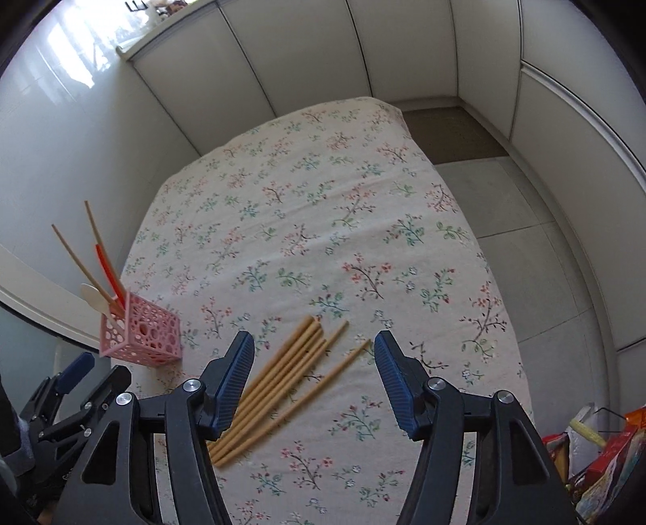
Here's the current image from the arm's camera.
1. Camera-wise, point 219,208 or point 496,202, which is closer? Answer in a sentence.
From the camera's viewpoint, the closer of point 219,208 and point 496,202 is point 219,208.
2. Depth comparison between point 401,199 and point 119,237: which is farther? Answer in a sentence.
As for point 401,199 and point 119,237, the farther away is point 119,237.
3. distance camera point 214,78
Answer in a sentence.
Point 214,78 has a depth from the camera of 26 in.
